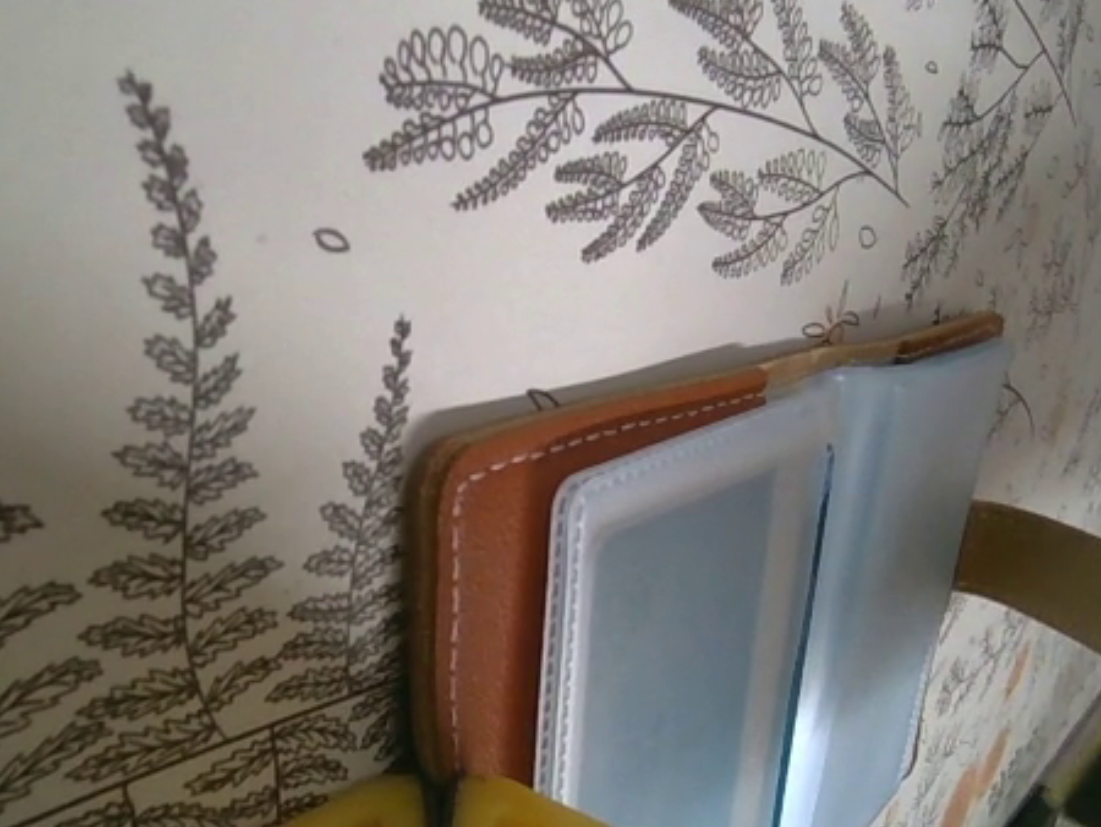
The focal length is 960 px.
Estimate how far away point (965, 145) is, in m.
0.159
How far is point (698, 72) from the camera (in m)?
0.098
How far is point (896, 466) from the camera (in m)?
0.152
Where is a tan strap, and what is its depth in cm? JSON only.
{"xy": [1060, 588], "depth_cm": 18.8}
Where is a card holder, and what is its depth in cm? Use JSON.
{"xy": [485, 598], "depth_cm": 8.7}
